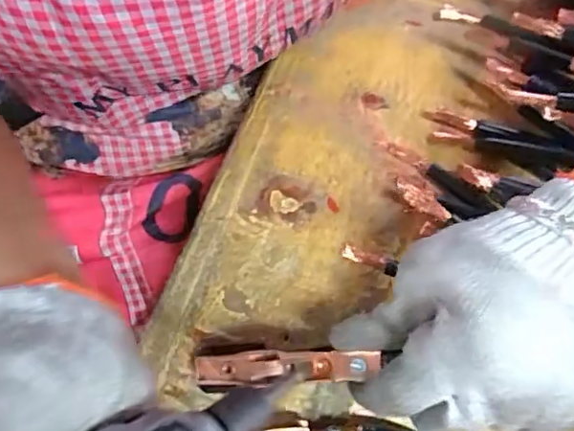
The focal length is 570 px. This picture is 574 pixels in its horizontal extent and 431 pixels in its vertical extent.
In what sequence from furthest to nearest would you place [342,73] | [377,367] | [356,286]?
[342,73]
[356,286]
[377,367]

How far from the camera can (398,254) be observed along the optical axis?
0.324m

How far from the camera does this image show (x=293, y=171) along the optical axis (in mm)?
334

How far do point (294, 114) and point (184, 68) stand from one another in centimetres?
8.5

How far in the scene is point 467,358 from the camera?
0.690 ft

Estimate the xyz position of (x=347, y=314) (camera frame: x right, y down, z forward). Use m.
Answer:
(0.033, 0.054, 0.313)

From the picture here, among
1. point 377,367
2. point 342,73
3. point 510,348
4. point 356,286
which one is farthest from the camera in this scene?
point 342,73

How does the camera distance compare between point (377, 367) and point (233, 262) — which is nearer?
point (377, 367)

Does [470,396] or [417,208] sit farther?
[417,208]

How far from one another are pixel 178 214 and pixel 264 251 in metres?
0.121

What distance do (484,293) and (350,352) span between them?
7.0 cm

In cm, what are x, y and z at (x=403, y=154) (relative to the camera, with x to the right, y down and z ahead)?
(6.9, -3.6, 33.7)

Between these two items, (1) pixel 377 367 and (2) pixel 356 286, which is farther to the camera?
(2) pixel 356 286

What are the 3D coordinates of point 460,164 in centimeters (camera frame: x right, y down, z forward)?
(10.3, -3.0, 33.8)

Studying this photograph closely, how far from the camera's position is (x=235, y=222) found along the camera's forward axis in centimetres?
32.5

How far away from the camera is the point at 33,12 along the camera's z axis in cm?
21.9

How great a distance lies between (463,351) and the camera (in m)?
0.211

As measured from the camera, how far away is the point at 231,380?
0.937 ft

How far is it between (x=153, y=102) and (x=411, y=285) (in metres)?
0.186

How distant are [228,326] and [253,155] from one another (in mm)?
99

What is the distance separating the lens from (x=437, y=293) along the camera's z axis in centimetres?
23.4

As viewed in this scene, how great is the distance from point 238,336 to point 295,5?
174 mm

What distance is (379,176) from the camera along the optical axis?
33.2cm
